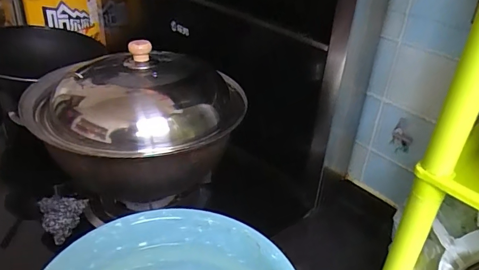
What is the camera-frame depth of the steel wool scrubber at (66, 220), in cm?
69.1
